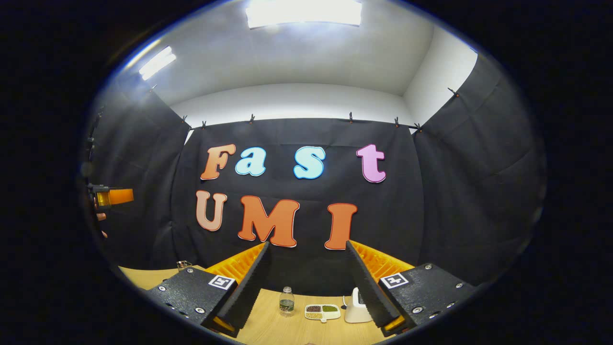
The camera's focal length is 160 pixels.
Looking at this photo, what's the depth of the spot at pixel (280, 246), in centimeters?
About 76.1 centimeters from the camera.

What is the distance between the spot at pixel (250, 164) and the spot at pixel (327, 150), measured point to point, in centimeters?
Approximately 47.6 centimeters.

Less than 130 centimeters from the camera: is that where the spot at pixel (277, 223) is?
Yes

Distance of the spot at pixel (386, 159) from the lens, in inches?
Around 34.0 inches.

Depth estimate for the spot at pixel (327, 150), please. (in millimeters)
911 millimeters from the camera.

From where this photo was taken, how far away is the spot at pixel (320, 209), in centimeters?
That's 79.9 centimeters.

